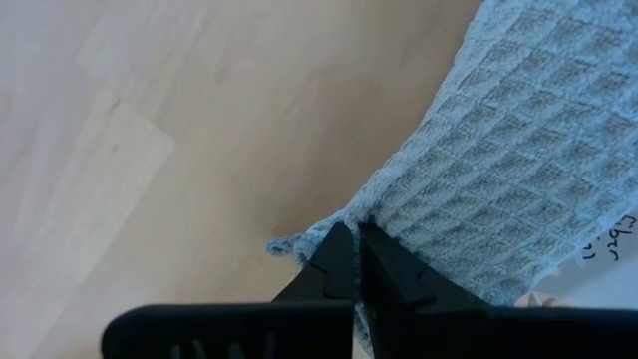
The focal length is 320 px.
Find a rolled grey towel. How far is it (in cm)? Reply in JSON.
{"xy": [508, 188], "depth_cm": 8.3}
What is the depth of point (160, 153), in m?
0.109
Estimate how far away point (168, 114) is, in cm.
10.5
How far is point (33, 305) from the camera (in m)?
0.131
